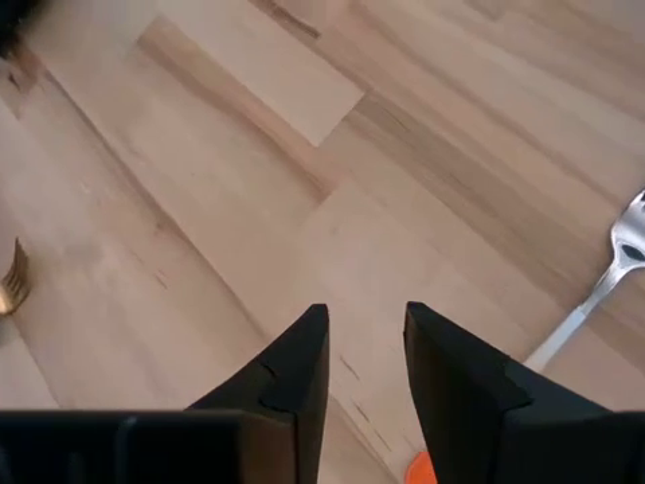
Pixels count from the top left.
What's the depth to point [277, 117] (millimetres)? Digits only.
264
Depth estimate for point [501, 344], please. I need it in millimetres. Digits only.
195
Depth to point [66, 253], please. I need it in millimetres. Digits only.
305
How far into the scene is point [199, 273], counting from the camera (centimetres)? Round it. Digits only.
26
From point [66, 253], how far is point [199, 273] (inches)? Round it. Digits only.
4
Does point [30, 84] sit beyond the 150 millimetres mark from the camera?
Yes
